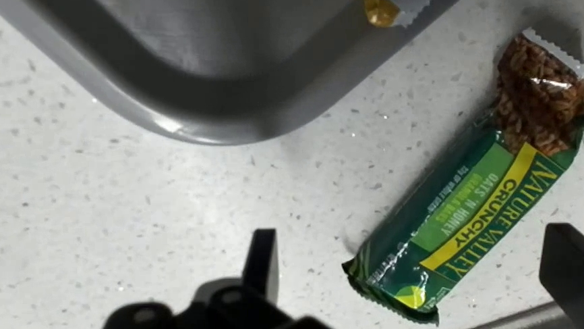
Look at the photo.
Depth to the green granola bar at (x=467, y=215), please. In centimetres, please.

20.0

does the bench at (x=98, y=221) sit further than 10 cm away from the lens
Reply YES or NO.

YES

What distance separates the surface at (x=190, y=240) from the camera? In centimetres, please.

21.9

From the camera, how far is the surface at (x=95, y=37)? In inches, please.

6.6

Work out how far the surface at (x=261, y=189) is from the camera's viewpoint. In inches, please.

8.3

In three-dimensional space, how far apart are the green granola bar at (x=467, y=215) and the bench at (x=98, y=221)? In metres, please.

0.155

